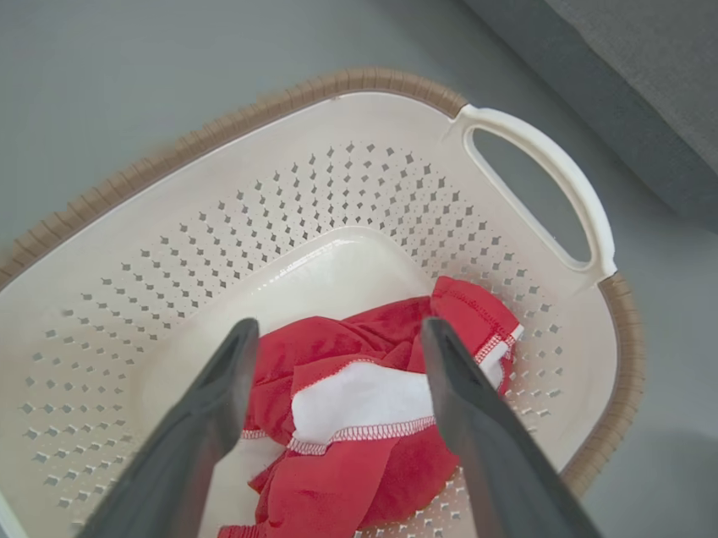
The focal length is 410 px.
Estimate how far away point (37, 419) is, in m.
0.207
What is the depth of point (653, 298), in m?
0.391
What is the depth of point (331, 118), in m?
0.234
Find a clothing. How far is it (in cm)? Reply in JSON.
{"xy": [338, 495], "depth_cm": 21.5}
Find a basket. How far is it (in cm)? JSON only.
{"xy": [178, 156], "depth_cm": 19.8}
